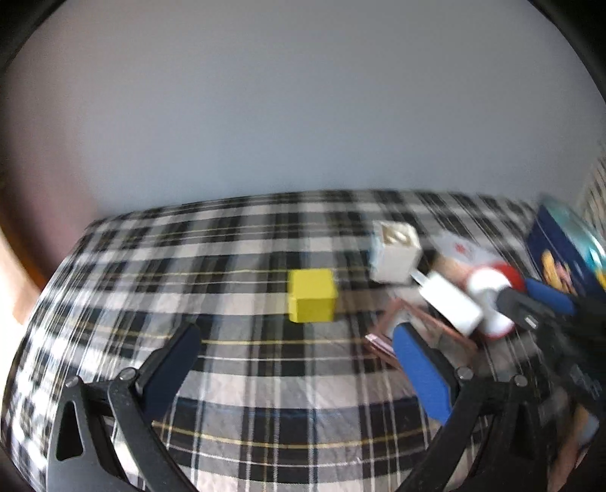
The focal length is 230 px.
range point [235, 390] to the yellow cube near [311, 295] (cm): 8
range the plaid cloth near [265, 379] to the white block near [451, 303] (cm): 13
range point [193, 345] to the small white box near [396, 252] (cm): 14
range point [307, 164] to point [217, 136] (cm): 13
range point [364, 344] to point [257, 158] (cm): 25
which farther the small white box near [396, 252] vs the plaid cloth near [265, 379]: small white box
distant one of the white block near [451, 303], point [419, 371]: white block near [451, 303]
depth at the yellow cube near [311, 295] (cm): 15
